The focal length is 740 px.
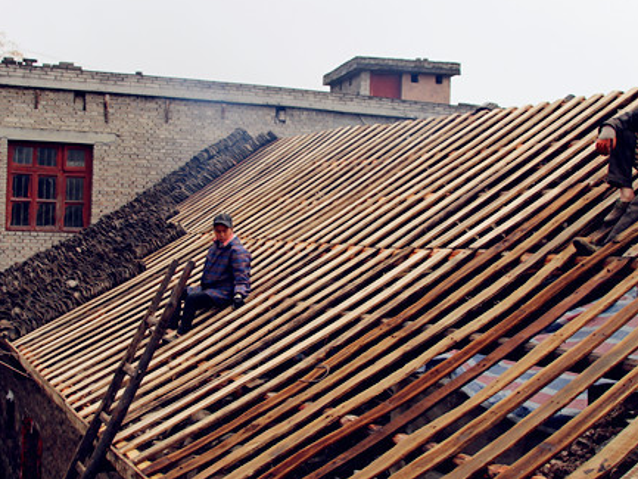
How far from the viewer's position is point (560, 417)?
3.46 metres

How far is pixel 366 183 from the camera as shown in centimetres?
920

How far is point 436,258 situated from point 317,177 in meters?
5.11

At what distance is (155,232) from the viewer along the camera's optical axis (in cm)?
1219

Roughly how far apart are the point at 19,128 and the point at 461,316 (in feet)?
41.0

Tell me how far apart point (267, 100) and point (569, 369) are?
13.7 m

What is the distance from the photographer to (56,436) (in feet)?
27.5

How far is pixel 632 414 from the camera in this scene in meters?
3.27

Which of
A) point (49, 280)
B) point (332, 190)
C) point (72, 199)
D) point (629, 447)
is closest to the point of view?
point (629, 447)

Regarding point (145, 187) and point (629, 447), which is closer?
point (629, 447)

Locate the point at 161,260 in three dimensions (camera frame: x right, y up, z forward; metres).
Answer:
(-2.32, -0.30, 10.95)

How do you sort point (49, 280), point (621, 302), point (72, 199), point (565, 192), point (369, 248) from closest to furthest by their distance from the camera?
point (621, 302) → point (565, 192) → point (369, 248) → point (49, 280) → point (72, 199)

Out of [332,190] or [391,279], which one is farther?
[332,190]

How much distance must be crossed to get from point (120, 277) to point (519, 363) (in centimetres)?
828

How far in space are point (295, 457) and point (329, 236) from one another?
161 inches

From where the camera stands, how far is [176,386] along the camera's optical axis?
595 centimetres

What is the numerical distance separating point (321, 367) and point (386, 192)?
144 inches

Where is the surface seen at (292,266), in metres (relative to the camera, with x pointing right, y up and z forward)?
(-0.27, -0.27, 7.54)

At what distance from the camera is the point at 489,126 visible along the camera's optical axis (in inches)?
340

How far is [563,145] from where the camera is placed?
673cm

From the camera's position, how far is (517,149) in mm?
7314

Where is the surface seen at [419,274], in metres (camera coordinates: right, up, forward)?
(0.77, -0.27, 5.71)

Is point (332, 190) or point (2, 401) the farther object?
point (2, 401)
